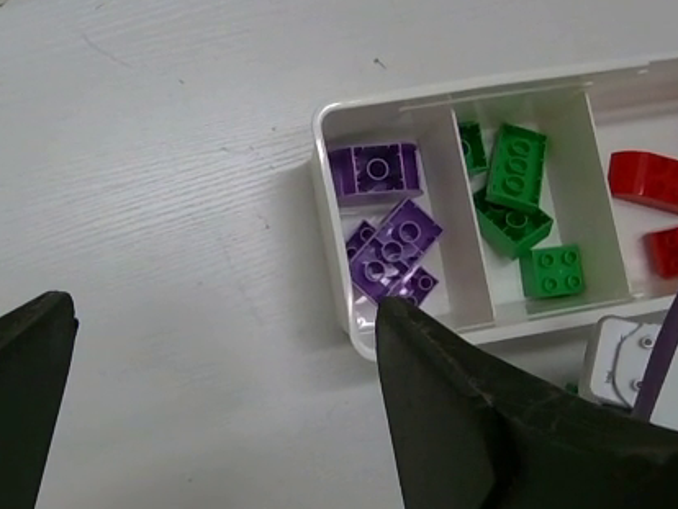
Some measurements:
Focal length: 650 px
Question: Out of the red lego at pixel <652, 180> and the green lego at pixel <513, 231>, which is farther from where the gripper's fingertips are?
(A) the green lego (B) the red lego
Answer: B

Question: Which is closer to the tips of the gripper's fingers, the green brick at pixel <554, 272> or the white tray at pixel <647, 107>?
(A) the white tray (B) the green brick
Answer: B

